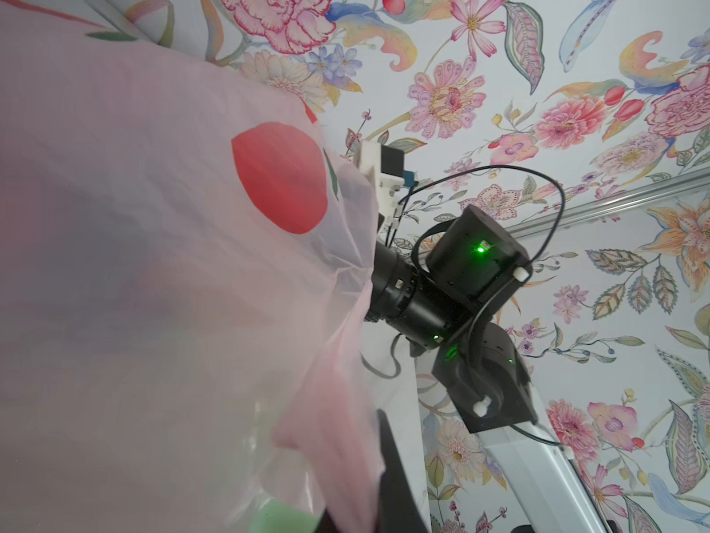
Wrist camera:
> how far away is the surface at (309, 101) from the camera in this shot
Roughly 0.504 meters from the viewpoint.
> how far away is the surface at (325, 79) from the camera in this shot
Roughly 0.474 meters from the viewpoint.
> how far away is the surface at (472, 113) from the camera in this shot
Roughly 0.534 meters from the viewpoint.
